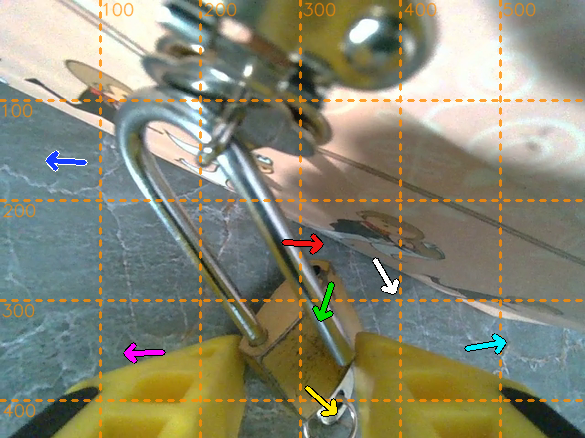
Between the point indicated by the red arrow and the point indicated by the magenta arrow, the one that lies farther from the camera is the point indicated by the red arrow.
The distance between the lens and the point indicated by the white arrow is 0.113 m.
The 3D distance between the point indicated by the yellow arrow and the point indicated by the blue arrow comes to 0.099 m.
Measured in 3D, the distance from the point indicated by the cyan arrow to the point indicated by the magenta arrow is 0.122 m.
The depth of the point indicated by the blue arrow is 0.084 m.
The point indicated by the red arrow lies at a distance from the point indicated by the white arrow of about 0.029 m.
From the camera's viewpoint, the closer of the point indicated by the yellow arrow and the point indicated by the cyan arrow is the point indicated by the yellow arrow.
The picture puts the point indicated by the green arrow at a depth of 0.065 m.
